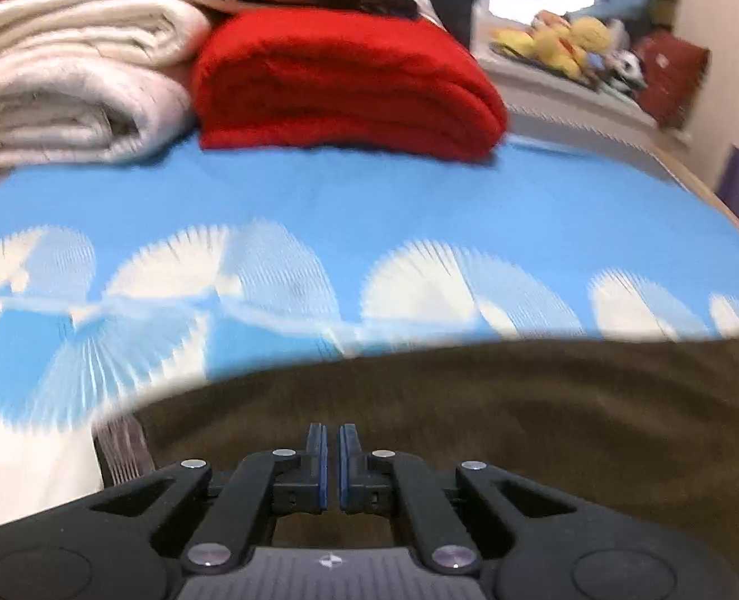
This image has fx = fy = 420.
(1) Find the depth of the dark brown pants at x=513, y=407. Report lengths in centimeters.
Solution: 35.0cm
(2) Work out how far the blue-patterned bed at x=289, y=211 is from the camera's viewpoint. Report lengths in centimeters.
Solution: 57.0cm
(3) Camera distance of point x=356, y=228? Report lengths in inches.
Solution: 21.9in
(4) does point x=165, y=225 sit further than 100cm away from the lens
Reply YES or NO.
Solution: NO
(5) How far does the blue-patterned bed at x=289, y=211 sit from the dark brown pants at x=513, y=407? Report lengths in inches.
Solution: 15.5in
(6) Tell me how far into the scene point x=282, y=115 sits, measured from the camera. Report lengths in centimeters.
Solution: 68.1cm
